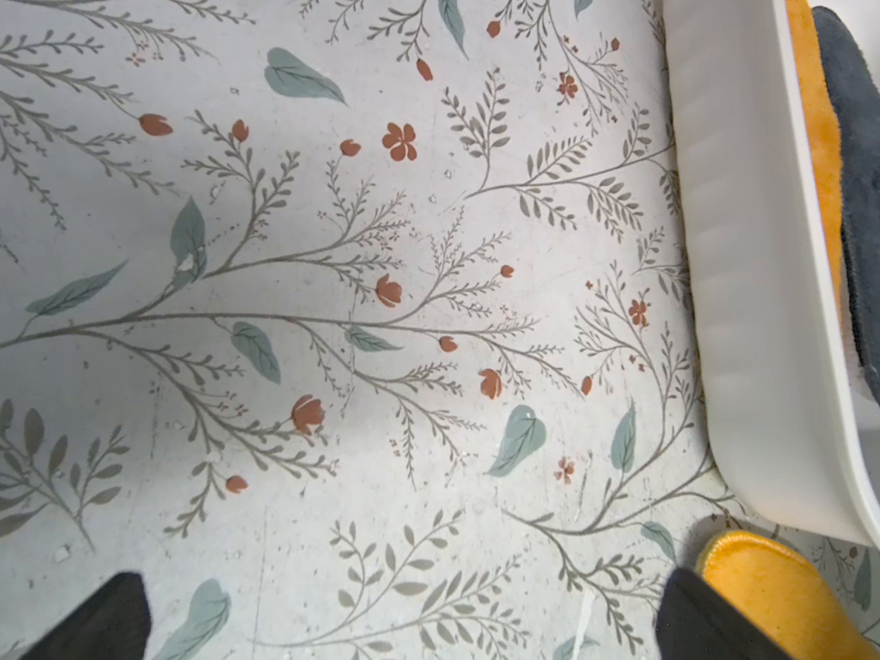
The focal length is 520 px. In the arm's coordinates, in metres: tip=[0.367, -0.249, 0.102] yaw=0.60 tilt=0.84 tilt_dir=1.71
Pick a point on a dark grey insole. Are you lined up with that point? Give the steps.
Dark grey insole: pixel (873, 178)
Going straight down, the gripper lands at: (284, 532)
Offset right in the image ≈ 0.342 m
Offset up in the image ≈ 0.173 m
Image right, in the arm's axes = (cos(yaw), sin(yaw)) = (cos(0.60), sin(0.60)) = (0.825, 0.565)
Image up, in the arm's axes = (-sin(yaw), cos(yaw)) = (-0.565, 0.825)
Move = offset right × image right + offset up × image up = 0.342 × (0.825, 0.565) + 0.173 × (-0.565, 0.825) = (0.184, 0.336) m
New position = tip + move = (0.367, -0.249) + (0.184, 0.336) = (0.551, 0.087) m
Length of the move = √(0.184² + 0.336²) = 0.383 m
Lined up (within 0.02 m)? 0.383 ≥ 0.02, so no
